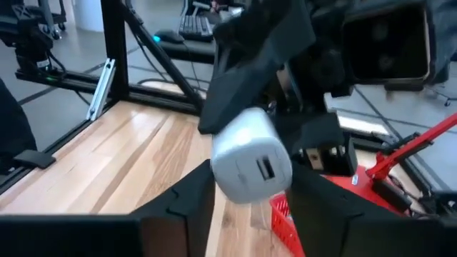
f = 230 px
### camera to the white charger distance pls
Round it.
0.09 m

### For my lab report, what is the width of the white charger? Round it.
0.03 m

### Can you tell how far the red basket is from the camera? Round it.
0.34 m

